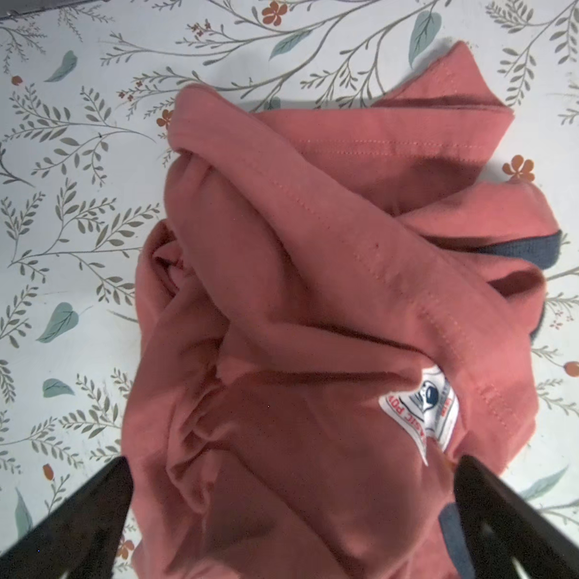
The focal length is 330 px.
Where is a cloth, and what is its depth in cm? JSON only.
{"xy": [318, 284], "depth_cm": 11.9}
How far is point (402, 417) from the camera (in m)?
0.130
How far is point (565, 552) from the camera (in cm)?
6.1
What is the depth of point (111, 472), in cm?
8.5
